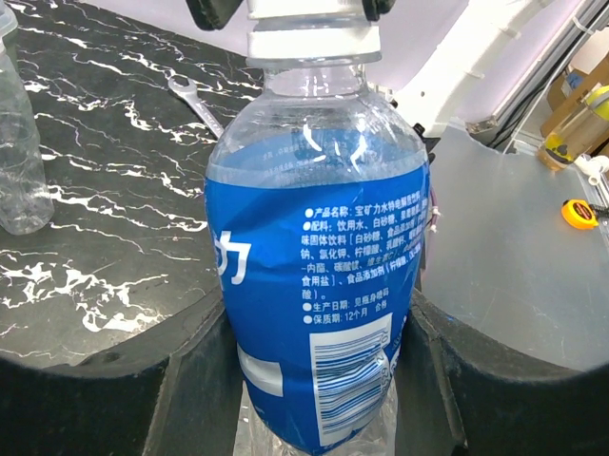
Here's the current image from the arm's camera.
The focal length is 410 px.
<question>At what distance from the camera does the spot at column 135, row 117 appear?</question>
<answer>58.0 centimeters</answer>
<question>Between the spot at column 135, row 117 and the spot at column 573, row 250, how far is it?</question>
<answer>73.2 centimeters</answer>
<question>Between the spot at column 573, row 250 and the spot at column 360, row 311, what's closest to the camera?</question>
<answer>the spot at column 360, row 311</answer>
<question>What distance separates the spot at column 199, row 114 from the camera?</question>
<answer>61.5 centimeters</answer>
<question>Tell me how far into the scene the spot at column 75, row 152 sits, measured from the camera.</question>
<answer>51.8 centimeters</answer>
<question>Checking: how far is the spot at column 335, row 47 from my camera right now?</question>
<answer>8.6 centimeters</answer>
